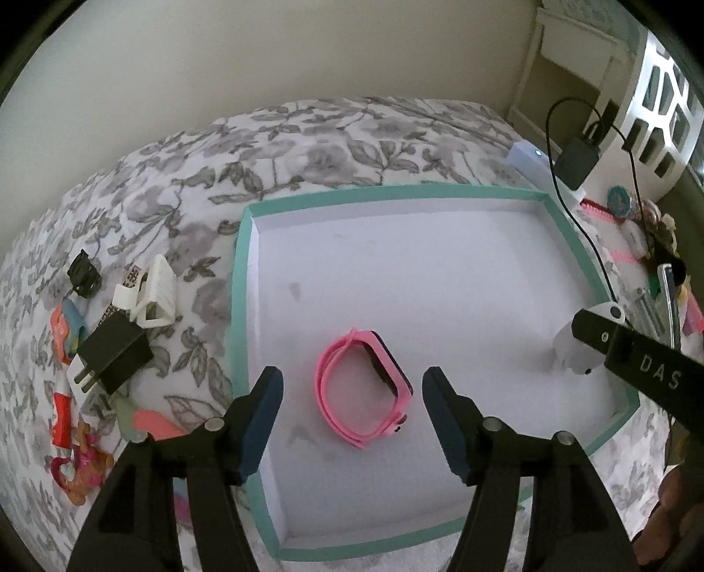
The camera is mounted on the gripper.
what depth is the white clip at (154, 297) at
It's 0.148 m away.
Give the depth of the teal-rimmed tray at (239, 281) relative to the camera.
Somewhere near 0.160 m.
Measure how far the surface at (470, 140) and the white clip at (154, 297) are from each other.
Roughly 0.395 m.
What is the distance between the camera and the surface at (259, 129)?
The camera is 0.296 m from the surface at (259, 129).
When you look at this picture and think about how far things are from the camera, which would you say is nearer, the surface at (470, 140) or the surface at (300, 278)?
It's the surface at (300, 278).
